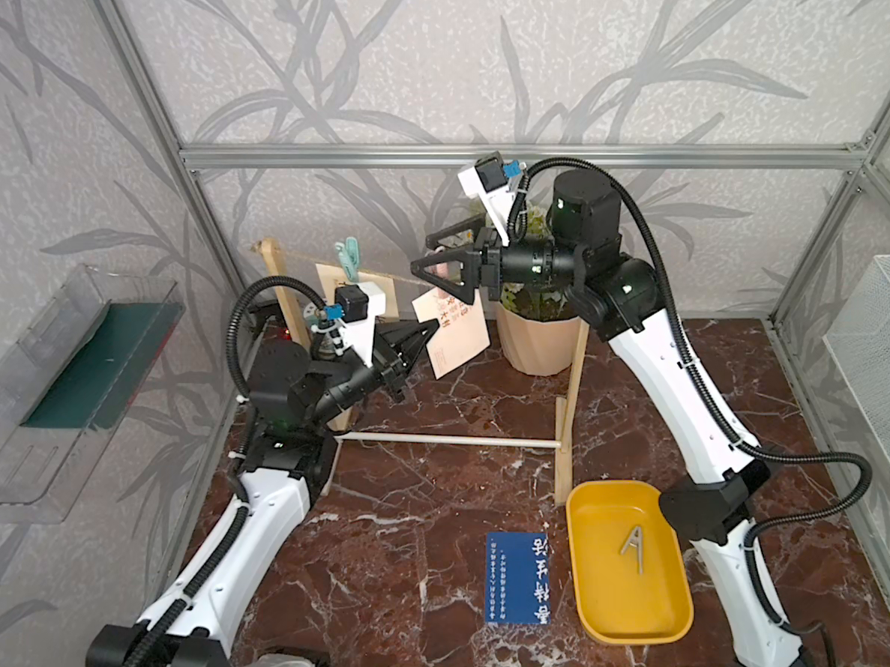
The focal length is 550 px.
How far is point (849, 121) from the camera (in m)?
0.936
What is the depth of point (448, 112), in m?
0.924
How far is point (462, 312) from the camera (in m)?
0.711
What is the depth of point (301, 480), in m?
0.558
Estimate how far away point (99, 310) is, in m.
0.787
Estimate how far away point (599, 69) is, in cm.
87.5
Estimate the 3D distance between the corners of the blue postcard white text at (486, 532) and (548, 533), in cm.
10.2
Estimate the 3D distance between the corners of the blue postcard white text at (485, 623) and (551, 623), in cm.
9.9
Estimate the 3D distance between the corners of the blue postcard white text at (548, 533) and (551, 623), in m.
0.136
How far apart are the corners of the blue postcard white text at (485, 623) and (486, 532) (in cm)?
13.6
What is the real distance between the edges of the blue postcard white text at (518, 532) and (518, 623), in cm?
14.0
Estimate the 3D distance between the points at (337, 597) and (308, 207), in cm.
70.3
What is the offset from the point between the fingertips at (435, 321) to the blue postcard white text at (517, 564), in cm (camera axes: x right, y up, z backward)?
11.2, -37.3, -19.0
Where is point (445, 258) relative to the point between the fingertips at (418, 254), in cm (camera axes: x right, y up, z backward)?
3.5, -1.4, 5.2
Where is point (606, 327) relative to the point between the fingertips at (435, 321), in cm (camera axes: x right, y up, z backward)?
19.1, -1.5, 10.9
